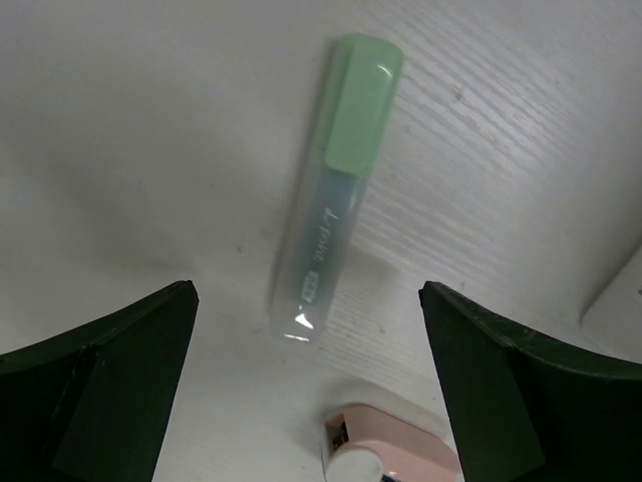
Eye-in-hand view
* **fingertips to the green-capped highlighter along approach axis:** 1 inch
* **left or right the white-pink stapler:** right
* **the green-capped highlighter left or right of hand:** right
